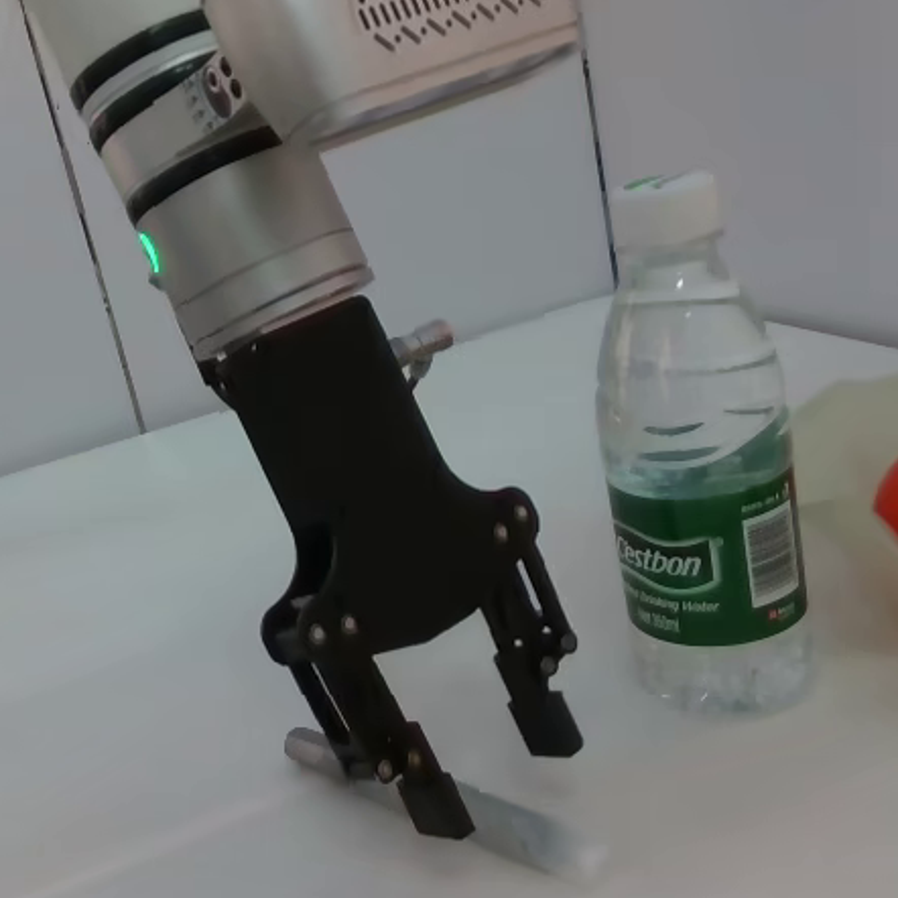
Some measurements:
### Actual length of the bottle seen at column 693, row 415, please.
17.6 cm

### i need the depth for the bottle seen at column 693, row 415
38.2 cm

